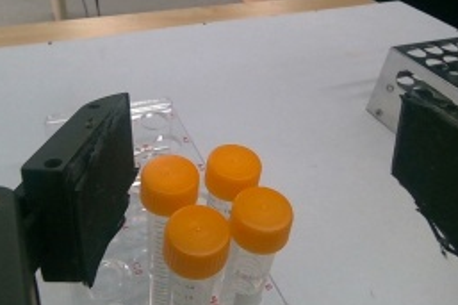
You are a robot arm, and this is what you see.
Operator: How wide does the orange cap @ x=196, y=232 measure?
A. 1.2 inches B. 0.8 inches C. 1.8 inches
Robot: B
Operator: How far off is the orange cap @ x=196, y=232 from the orange-capped tube @ x=234, y=161?
A. 7.9 inches B. 2.5 inches C. 4.4 inches D. 1.4 inches
Robot: D
Operator: which one closer to camera, the orange cap @ x=196, y=232 or the orange-capped tube @ x=234, y=161?
A. the orange cap B. the orange-capped tube
Robot: A
